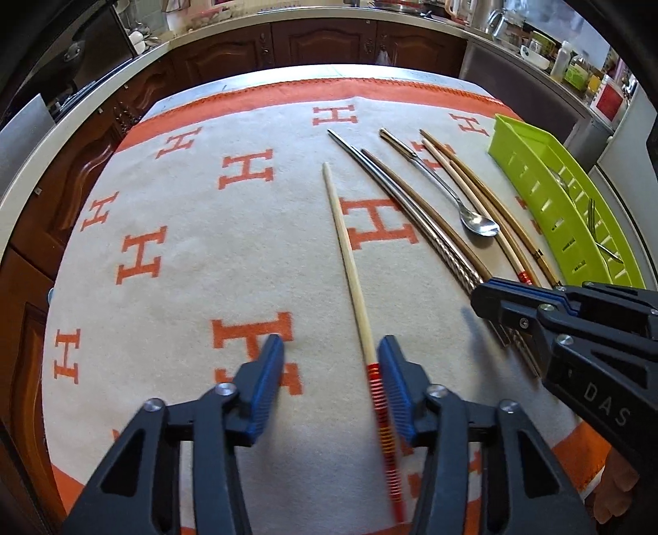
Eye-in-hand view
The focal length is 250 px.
The depth of the point at (x=304, y=475) is 9.5 cm.
In this image, the depth of the point at (x=225, y=356) is roughly 12.2 cm.
From the viewpoint of this photo, the point at (x=191, y=343) is 12.4 cm away.
